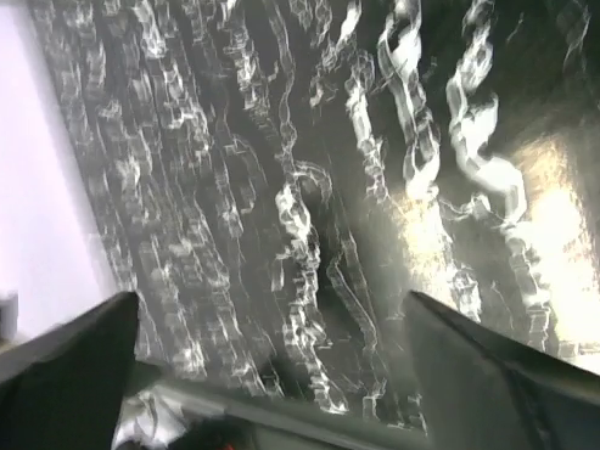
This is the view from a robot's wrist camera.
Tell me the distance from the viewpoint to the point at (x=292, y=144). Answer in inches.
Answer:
14.8 inches or so.
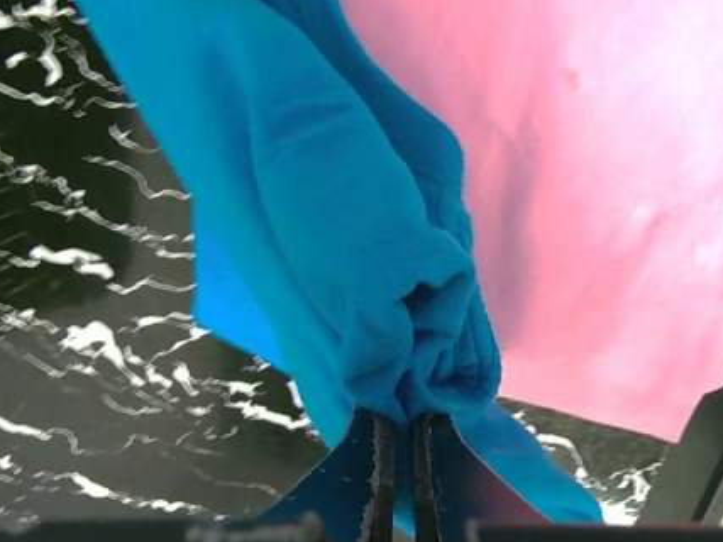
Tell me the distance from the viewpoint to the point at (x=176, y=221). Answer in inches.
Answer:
14.9 inches or so.
